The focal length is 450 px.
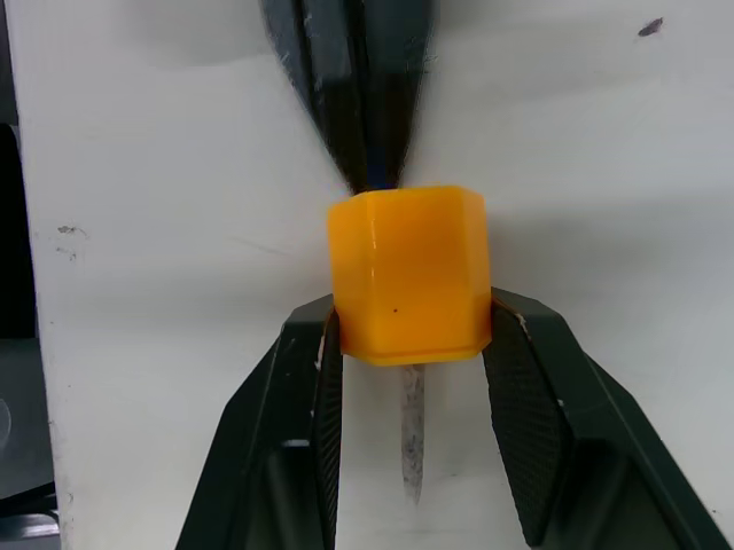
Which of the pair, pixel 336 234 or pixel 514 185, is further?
pixel 514 185

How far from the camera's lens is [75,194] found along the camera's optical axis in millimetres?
114

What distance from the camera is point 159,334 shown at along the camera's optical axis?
112 mm

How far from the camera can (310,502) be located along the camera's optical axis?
0.205 ft

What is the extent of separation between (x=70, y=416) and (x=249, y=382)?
0.243 ft

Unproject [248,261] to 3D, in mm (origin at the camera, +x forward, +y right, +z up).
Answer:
(111, -29, 3)

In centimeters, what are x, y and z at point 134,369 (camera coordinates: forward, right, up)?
(11.2, -5.8, -2.4)

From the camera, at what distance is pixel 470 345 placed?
79 mm

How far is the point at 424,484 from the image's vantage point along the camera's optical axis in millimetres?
101

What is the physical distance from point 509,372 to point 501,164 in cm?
5.5

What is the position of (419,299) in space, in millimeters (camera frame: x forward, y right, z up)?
(79, 9, -5)

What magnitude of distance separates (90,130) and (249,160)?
0.142 ft

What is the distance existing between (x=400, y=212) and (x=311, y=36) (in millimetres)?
46

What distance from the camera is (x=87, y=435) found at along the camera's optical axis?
0.111 meters

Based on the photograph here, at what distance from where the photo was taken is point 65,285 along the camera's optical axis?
0.371 ft

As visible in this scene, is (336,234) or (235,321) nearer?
(336,234)

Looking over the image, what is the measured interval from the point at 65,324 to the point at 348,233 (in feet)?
0.261

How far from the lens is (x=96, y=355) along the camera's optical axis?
4.40 inches

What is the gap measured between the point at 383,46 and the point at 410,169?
0.028 metres

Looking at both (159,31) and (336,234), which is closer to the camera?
(336,234)

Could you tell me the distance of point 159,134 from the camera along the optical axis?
0.375 ft
